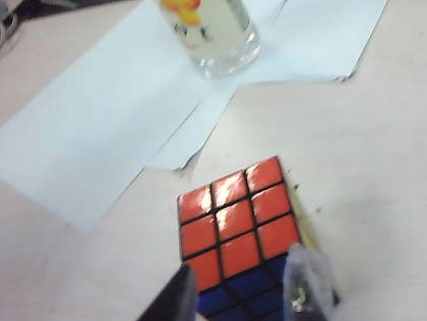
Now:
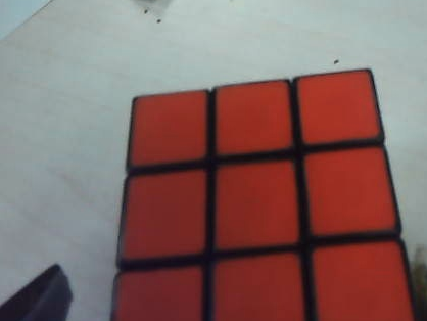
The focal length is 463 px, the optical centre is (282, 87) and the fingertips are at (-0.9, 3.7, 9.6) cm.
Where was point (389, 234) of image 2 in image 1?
[288, 212]
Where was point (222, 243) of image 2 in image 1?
[222, 237]
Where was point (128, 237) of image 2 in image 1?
[184, 248]
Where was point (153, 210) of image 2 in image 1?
[193, 235]
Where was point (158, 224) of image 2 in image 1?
[196, 239]
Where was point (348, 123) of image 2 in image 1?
[268, 178]
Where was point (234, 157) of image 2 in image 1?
[223, 205]
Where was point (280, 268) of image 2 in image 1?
[246, 238]
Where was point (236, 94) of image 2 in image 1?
[221, 182]
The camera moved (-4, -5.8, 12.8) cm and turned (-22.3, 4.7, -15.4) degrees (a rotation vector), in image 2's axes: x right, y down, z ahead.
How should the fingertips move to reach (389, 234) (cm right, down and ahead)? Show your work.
Match in image 1: (288, 212)
Lens distortion: small
Without the rotation = (288, 212) rotated by (22.3, -4.7, 15.4) degrees = (242, 23)
Parallax in y = 23 − 234 = -211 px
Pixels from centre = 23 − 87 = -64 px
Depth = (focal length × move down − pixels from centre × move ahead) ÷ parallax = (463 × (-5.8) − (-64) × 12.8) ÷ (-211) = (-2685.4 − (-819.2)) ÷ (-211) = -1866.2 ÷ (-211) = 8.8 cm
Right of the camera = (x − centre x) × depth ÷ focal length = (389 − 282) × 8.8 ÷ 463 = 2.0 cm
Down from the camera = (y − centre y) × depth ÷ focal length = (234 − 87) × 8.8 ÷ 463 = 2.8 cm
From the fingertips = (right, down, depth) − fingertips = (2.0, 2.8, 8.8) − (-0.9, 3.7, 9.6) = (2.9, -0.9, -0.8) cm
Would closing now pinch that exact spot? maybe
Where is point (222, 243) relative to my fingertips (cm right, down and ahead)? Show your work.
Match in image 1: (222, 237)
Lens distortion: small
Without the rotation = (222, 237) rotated by (22.3, -4.7, 15.4) degrees = (173, 29)
Parallax in y = 29 − 243 = -214 px
Pixels from centre = 29 − 87 = -58 px
Depth = (focal length × move down − pixels from centre × move ahead) ÷ parallax = (463 × (-5.8) − (-58) × 12.8) ÷ (-214) = (-2685.4 − (-742.4)) ÷ (-214) = -1943 ÷ (-214) = 9.1 cm
Right of the camera = (x − centre x) × depth ÷ focal length = (222 − 282) × 9.1 ÷ 463 = -1.2 cm
Down from the camera = (y − centre y) × depth ÷ focal length = (243 − 87) × 9.1 ÷ 463 = 3.1 cm
From the fingertips = (right, down, depth) − fingertips = (-1.2, 3.1, 9.1) − (-0.9, 3.7, 9.6) = (-0.3, -0.6, -0.5) cm
Would closing now pinch that exact spot? yes
